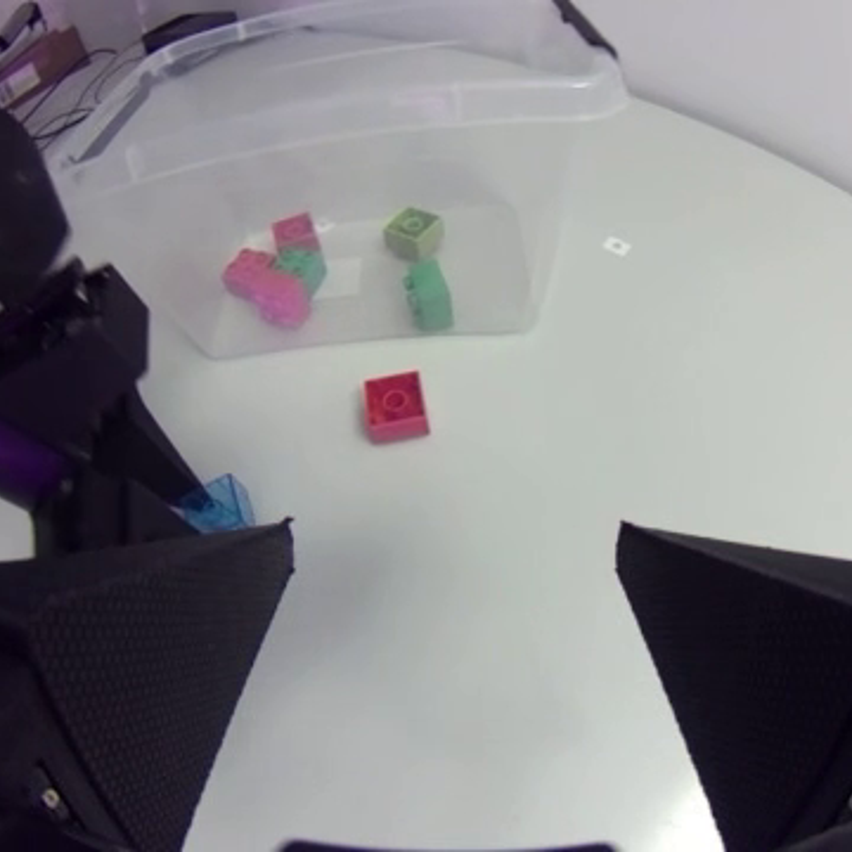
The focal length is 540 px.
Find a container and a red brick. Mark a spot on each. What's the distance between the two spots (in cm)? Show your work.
Container: pixel (365, 143), depth ≈ 20.4 cm
Red brick: pixel (396, 408), depth ≈ 29.1 cm
Offset across the image ≈ 11.2 cm
Depth offset = 29.1 - 20.4 = 8.7 cm
Total distance = sqrt(offset across the image^2 + depth offset^2) = sqrt(11.2^2 + 8.7^2) = 14.2 cm
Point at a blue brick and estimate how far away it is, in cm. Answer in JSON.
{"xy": [218, 502], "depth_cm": 25.2}
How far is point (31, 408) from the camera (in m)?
0.135
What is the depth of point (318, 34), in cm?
29.3
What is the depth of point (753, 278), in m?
0.357
